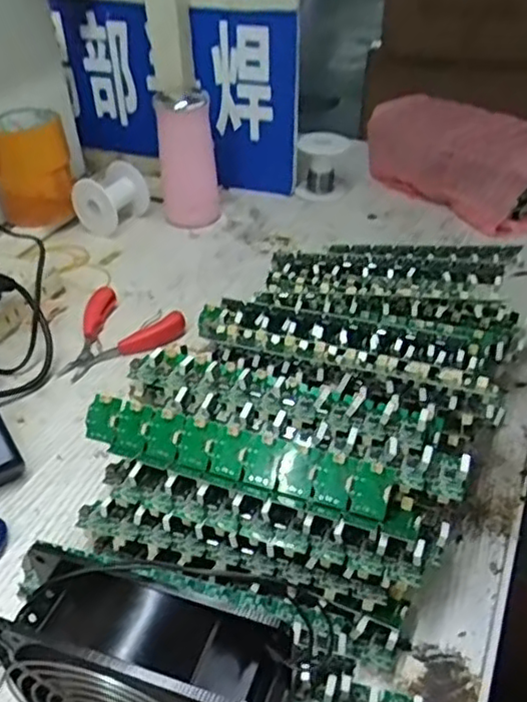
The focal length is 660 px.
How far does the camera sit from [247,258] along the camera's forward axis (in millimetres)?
707

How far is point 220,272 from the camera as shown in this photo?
690 millimetres

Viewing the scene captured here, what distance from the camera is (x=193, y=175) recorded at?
2.451ft

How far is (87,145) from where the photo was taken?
0.890 m

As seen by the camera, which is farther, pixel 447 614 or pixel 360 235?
pixel 360 235

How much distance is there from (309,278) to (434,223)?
0.769ft

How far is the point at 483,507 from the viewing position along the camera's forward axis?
1.443 ft

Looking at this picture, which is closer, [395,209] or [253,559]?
[253,559]

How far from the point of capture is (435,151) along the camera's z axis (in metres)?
0.762

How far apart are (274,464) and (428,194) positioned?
20.11 inches

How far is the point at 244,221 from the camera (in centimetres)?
77.2

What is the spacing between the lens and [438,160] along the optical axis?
29.92 inches

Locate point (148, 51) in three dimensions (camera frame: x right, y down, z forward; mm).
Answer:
(-130, -337, 778)

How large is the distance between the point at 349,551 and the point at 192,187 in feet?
1.647

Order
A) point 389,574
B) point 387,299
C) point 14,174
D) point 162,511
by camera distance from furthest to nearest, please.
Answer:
1. point 14,174
2. point 387,299
3. point 162,511
4. point 389,574

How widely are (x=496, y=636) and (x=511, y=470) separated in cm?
13.6

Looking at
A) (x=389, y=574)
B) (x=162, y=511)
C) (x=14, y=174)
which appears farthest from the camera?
(x=14, y=174)

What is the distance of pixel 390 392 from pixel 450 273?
16.7 cm

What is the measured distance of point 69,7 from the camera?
0.801 m

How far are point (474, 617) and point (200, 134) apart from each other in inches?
21.70

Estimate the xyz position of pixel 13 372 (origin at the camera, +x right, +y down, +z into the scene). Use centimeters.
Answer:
(-21.5, 1.9, 56.4)

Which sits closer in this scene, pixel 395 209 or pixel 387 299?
pixel 387 299

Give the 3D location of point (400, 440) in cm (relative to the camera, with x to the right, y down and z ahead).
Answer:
(8.0, 5.3, 38.3)
